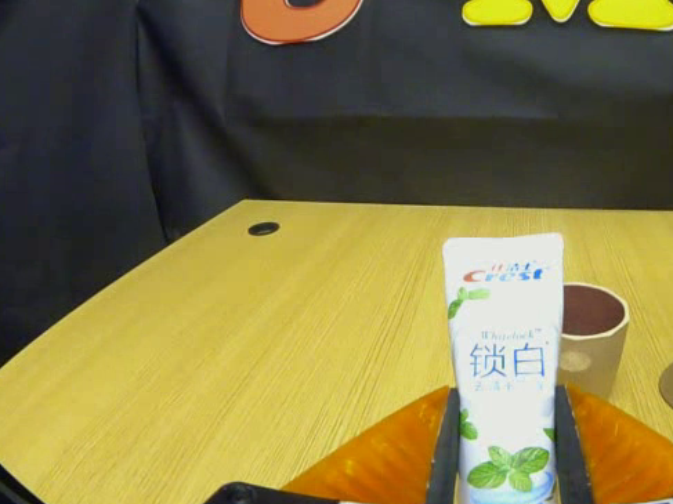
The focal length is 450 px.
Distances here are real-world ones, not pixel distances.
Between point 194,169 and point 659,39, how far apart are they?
33.86 inches

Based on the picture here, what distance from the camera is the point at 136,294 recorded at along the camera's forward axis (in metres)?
0.550

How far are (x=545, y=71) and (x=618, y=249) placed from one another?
0.325 metres

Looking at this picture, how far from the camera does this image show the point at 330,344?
422 mm

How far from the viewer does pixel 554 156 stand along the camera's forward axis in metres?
0.599

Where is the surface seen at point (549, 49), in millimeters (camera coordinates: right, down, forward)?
(294, -347, 534)

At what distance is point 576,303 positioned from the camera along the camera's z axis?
0.289 m

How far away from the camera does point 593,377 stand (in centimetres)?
25.1

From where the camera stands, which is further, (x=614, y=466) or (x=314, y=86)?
(x=314, y=86)

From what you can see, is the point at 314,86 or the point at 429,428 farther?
the point at 314,86

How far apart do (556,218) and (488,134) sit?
0.184 m

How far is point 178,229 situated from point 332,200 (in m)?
0.349

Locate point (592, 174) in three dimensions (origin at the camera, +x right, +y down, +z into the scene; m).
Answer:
(0.389, -0.136, 0.587)

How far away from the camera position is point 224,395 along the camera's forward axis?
14.69 inches

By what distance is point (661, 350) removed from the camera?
12.20 inches

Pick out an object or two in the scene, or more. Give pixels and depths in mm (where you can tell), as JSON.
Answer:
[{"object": "white toothpaste tube", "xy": [502, 356], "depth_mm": 124}, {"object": "beige cup", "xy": [593, 336]}]

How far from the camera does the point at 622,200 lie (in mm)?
589
